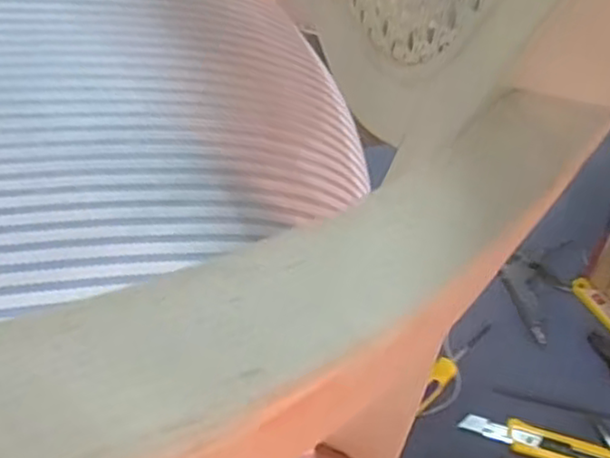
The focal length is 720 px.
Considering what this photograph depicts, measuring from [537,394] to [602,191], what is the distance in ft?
1.168

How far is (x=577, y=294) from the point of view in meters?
0.885

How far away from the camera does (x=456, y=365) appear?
31.22 inches

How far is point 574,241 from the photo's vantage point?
940mm

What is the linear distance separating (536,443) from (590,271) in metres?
0.267

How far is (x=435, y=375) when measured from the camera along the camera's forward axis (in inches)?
30.42

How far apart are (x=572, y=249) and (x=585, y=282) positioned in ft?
0.187

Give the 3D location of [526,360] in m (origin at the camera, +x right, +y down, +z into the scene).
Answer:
(0.256, 0.152, 0.810)

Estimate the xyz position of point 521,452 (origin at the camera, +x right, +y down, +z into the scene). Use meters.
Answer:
(0.225, 0.230, 0.725)

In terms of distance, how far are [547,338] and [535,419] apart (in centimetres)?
11.2

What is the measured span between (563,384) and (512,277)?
0.504 feet

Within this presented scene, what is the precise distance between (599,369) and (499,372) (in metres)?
0.122

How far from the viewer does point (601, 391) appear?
2.577ft

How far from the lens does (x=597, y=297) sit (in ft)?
2.863

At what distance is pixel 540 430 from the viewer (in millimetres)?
739

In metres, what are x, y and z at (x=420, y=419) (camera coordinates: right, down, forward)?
(0.122, 0.199, 0.745)

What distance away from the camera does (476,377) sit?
788 millimetres

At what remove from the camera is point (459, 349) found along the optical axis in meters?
0.807
